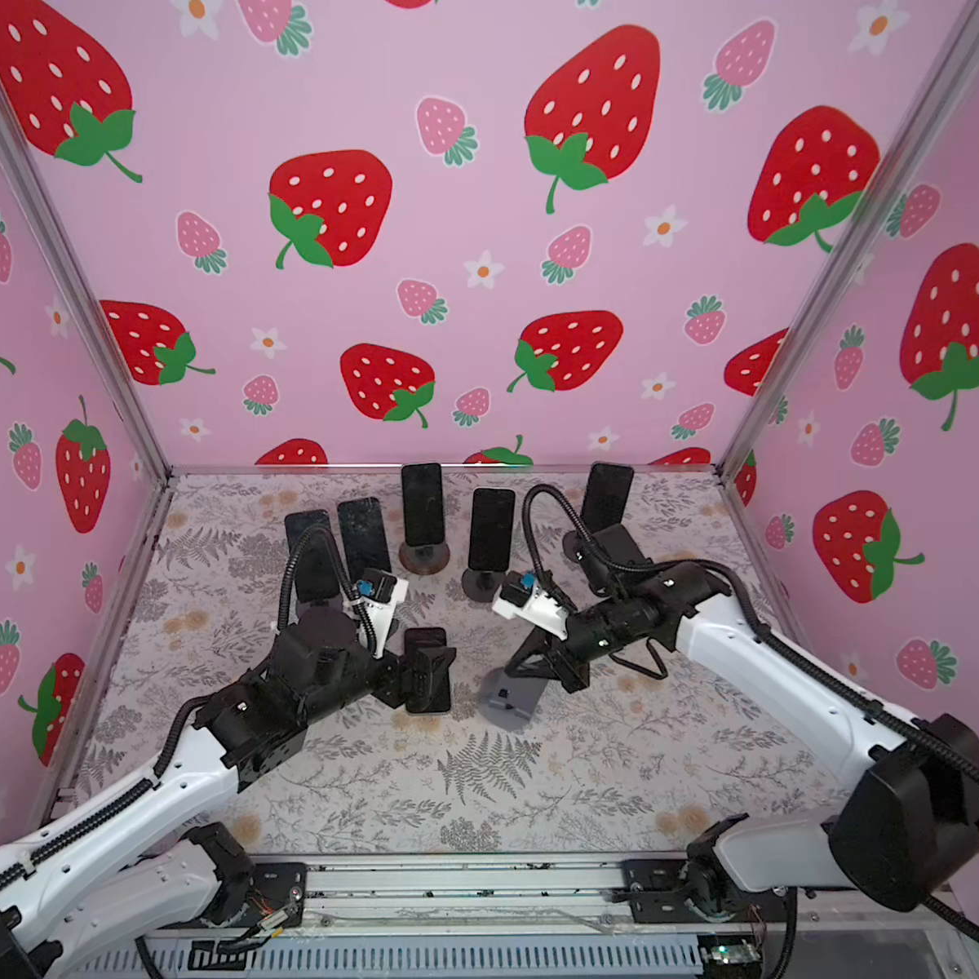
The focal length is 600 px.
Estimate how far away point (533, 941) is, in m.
0.729
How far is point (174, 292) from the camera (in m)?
0.968
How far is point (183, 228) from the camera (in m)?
0.900
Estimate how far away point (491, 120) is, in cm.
79.7
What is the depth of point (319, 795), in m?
0.837
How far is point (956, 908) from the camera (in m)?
0.749
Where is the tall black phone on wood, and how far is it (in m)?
(423, 511), 1.008 m
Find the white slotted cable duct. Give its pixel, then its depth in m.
(676, 958), 0.717 m
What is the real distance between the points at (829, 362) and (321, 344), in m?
0.850
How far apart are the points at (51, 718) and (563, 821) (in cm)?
77.6
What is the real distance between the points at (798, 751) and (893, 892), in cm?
49.2
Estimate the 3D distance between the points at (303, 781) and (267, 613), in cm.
29.2
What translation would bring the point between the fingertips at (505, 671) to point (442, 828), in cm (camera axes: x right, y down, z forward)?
-7.8, 22.4, 4.3
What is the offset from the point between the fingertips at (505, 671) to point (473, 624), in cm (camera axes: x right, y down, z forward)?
-1.7, -2.0, 24.1
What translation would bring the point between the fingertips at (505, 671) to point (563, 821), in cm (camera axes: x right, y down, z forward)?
8.7, 22.0, 5.3
